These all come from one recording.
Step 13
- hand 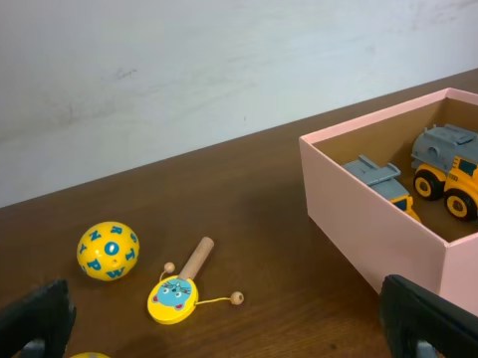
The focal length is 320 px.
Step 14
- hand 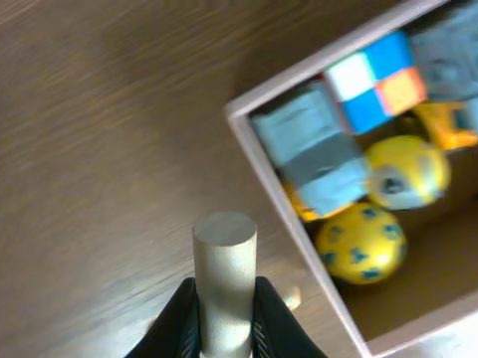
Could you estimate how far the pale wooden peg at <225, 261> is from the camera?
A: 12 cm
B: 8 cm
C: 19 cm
B: 8 cm

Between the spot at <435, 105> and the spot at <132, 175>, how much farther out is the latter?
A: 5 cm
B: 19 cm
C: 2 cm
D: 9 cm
A: 5 cm

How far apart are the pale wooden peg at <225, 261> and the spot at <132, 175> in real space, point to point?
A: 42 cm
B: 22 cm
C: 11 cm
B: 22 cm

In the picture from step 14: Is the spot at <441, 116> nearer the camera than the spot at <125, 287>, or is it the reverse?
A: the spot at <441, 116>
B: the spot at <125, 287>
A: the spot at <441, 116>

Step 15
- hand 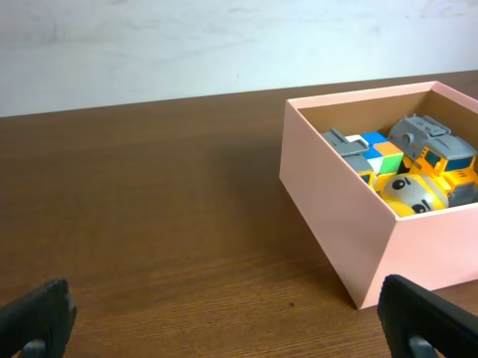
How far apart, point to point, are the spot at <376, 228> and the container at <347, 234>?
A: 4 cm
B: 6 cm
A: 4 cm

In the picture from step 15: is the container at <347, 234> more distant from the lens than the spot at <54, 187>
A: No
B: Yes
A: No

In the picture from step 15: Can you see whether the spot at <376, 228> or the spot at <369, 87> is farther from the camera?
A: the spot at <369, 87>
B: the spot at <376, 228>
A: the spot at <369, 87>

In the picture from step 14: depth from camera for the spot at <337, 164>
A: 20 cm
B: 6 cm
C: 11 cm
A: 20 cm

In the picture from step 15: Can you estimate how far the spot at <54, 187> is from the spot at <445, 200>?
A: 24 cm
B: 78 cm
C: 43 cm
C: 43 cm

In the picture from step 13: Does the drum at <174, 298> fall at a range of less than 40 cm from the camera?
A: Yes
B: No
A: Yes

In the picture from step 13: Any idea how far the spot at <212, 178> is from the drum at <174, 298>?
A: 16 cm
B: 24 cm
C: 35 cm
B: 24 cm

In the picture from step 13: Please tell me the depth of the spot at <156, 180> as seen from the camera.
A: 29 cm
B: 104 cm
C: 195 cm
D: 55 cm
D: 55 cm

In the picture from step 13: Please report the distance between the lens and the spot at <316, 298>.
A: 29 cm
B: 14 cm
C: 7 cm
A: 29 cm

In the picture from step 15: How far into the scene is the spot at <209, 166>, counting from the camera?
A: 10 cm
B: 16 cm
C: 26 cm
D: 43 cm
D: 43 cm

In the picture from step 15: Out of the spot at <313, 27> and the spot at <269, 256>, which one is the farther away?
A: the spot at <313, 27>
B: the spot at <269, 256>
A: the spot at <313, 27>

